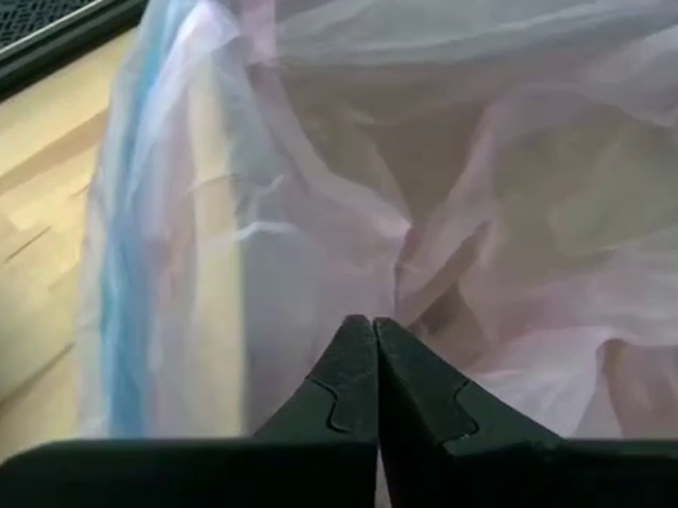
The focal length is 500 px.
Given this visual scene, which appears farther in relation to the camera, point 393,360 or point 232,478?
point 393,360

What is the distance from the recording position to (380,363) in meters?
0.085

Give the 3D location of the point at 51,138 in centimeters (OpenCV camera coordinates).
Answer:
(-21.5, -8.6, 36.3)

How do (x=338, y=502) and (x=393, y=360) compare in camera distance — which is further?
(x=393, y=360)

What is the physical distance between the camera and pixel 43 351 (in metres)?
0.301

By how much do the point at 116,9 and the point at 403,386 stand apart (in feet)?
1.475

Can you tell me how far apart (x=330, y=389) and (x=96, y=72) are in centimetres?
41.3

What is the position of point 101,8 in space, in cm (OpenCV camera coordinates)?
(-19.8, -20.5, 40.6)

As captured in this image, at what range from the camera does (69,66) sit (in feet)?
1.288

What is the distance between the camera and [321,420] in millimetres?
62

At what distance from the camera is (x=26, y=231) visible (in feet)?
1.085

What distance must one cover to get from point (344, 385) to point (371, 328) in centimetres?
2.7

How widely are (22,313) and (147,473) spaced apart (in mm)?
333

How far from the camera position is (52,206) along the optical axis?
34.2 cm

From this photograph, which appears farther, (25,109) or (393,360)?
(25,109)

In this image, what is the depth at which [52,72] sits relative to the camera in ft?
1.266

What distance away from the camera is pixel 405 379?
0.076 meters

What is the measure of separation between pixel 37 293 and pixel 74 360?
2.08 inches

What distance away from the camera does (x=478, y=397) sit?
7.0 cm

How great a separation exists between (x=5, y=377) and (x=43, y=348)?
0.026 m

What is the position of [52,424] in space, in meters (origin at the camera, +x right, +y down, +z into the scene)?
(-0.169, 0.101, 0.286)

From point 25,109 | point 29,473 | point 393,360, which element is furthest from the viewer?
point 25,109

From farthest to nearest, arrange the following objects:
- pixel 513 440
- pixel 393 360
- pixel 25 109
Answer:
pixel 25 109
pixel 393 360
pixel 513 440
